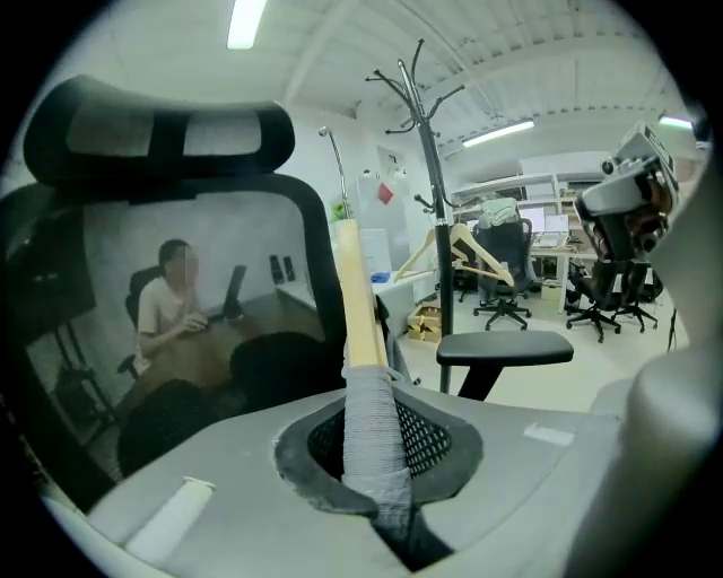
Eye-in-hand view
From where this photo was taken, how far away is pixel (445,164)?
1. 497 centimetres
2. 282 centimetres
2.
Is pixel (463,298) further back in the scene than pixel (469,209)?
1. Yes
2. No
2.
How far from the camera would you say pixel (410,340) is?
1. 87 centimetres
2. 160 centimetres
2.
